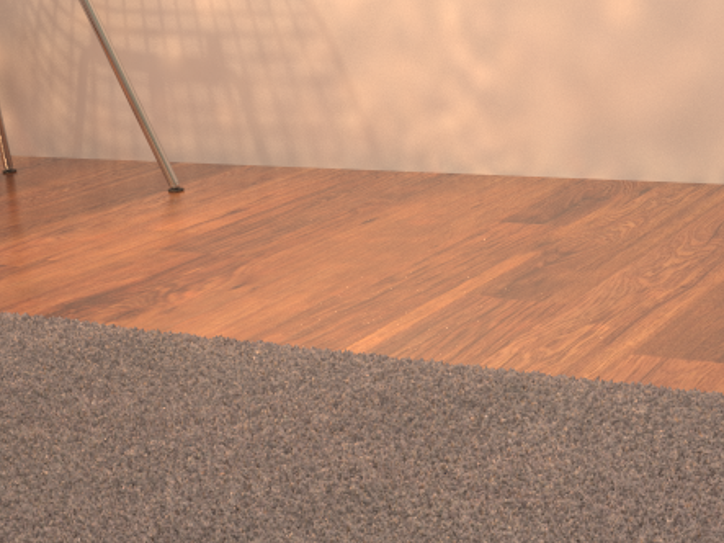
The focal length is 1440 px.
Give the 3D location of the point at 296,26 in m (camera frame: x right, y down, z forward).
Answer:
(-0.10, -0.39, 2.39)

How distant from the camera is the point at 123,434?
1178mm

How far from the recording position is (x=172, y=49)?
2532 millimetres

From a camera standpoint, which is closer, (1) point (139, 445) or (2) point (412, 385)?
(1) point (139, 445)

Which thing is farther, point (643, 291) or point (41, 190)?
point (41, 190)

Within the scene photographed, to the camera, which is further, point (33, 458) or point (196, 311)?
point (196, 311)

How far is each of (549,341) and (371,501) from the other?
453 millimetres

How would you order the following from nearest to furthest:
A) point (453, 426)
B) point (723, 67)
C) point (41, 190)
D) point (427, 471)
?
point (427, 471), point (453, 426), point (723, 67), point (41, 190)

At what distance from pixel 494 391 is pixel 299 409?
0.16 m

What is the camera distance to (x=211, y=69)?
98.4 inches

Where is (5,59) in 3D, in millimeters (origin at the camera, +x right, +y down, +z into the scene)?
(-660, -388, 2741)

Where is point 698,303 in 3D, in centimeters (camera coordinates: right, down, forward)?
(35, 3, 150)

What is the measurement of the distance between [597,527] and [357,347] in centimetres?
53

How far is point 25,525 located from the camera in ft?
3.33

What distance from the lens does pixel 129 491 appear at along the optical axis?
3.48 feet

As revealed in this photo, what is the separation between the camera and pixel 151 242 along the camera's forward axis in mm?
1970

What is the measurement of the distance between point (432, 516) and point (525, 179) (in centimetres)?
129

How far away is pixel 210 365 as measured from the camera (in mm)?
1345

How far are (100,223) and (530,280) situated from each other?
0.75m

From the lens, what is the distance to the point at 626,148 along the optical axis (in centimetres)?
214

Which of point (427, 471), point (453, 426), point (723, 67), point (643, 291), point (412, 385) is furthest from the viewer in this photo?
point (723, 67)

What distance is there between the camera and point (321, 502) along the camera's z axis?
3.31 ft

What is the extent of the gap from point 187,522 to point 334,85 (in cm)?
147
